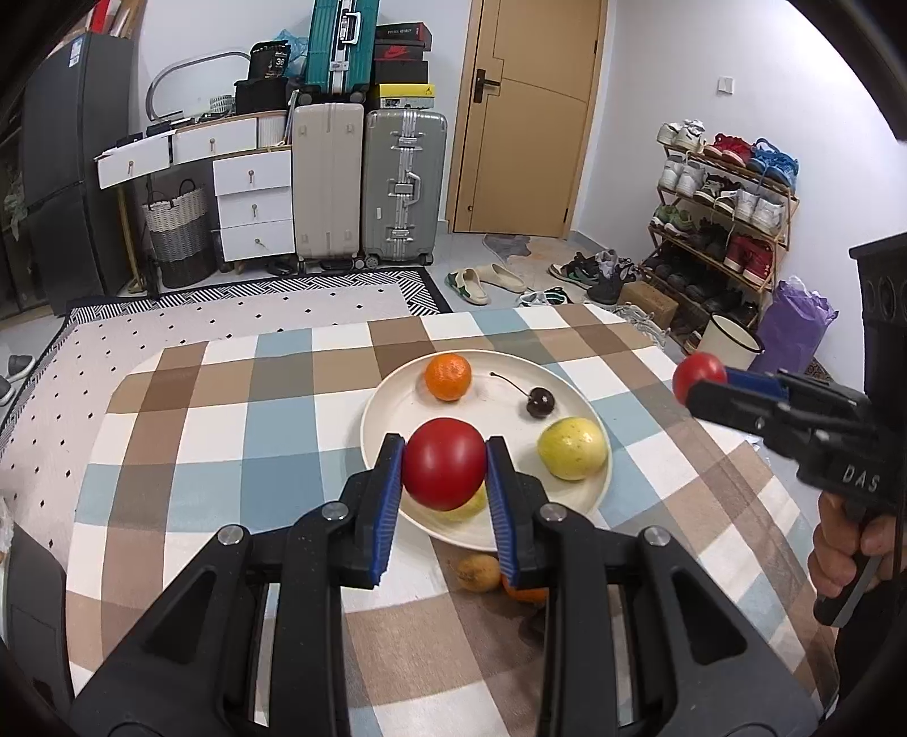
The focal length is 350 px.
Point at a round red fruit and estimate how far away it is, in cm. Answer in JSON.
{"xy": [444, 472], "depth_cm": 10.5}
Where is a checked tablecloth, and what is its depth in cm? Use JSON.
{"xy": [187, 431], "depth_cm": 24.2}
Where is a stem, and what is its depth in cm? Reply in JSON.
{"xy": [540, 401], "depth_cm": 29.6}
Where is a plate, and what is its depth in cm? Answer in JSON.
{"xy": [397, 406], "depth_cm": 29.3}
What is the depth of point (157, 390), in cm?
27.0
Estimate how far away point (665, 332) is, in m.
1.156
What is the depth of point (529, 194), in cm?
205.2
